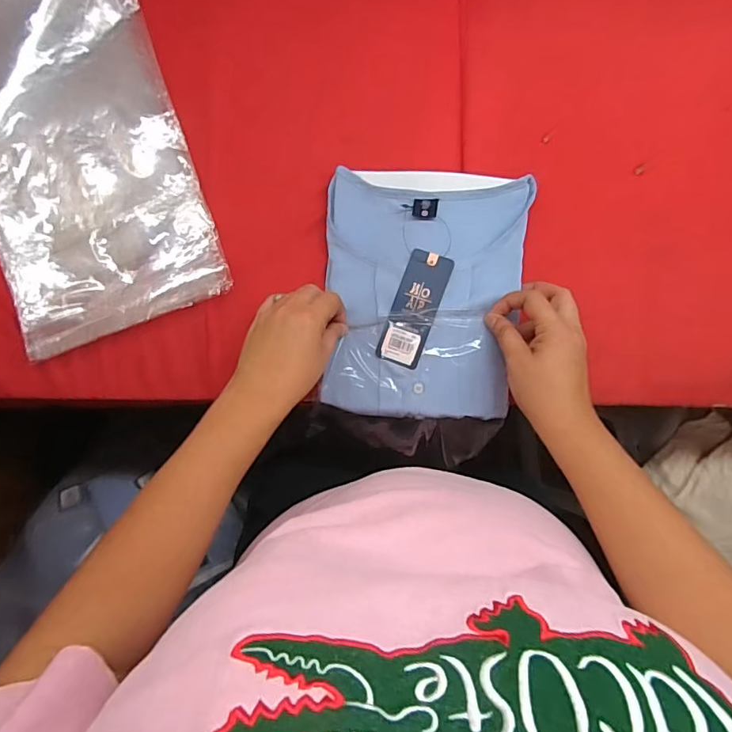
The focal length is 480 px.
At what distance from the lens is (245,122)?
1.749ft

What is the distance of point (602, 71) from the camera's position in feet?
1.693

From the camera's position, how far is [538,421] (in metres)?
0.453

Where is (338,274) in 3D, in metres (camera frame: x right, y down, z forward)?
(-0.031, -0.102, 0.523)

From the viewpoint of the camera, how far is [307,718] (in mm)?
200

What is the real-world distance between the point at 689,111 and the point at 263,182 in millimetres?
468

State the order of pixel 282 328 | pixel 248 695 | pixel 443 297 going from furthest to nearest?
1. pixel 443 297
2. pixel 282 328
3. pixel 248 695

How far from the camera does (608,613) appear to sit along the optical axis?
24.2 cm

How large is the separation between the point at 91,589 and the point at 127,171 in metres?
0.432

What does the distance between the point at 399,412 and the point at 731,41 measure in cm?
53.2

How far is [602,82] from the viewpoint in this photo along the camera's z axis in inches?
20.36

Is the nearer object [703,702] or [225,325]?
[703,702]

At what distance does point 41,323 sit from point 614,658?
58.8 cm

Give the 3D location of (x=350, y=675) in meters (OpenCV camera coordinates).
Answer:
(-0.007, 0.128, 0.214)

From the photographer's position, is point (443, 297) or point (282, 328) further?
point (443, 297)

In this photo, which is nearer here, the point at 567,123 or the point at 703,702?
the point at 703,702

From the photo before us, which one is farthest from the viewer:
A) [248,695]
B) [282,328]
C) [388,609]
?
[282,328]

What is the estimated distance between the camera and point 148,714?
0.218 m

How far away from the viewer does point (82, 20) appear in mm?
516

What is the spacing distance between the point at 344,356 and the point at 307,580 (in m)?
0.289

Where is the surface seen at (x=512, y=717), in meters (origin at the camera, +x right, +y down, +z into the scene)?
(0.055, 0.133, 0.200)

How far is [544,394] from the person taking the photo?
44.8cm

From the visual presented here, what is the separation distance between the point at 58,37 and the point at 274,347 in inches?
18.34
